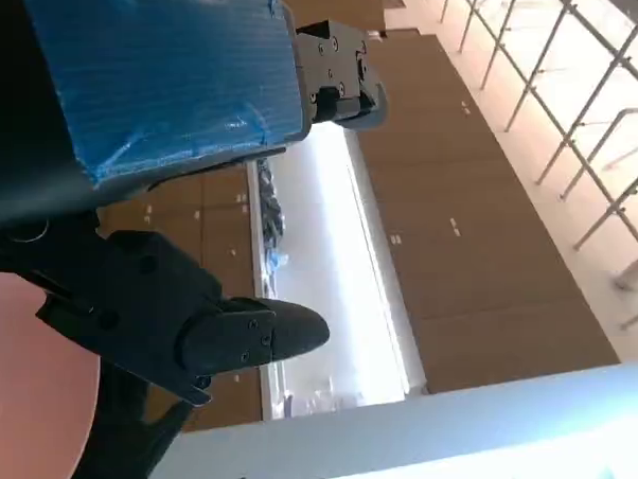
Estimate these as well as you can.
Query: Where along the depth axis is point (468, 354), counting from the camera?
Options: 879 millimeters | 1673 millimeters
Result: 1673 millimeters
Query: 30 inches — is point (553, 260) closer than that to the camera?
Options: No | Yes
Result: No
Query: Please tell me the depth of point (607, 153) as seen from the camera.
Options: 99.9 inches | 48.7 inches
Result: 99.9 inches
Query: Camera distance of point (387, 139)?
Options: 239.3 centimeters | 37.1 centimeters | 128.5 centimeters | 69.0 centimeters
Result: 239.3 centimeters
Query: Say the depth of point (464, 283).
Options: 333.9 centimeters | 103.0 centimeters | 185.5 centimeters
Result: 185.5 centimeters
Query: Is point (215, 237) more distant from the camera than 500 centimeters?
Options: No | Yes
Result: No
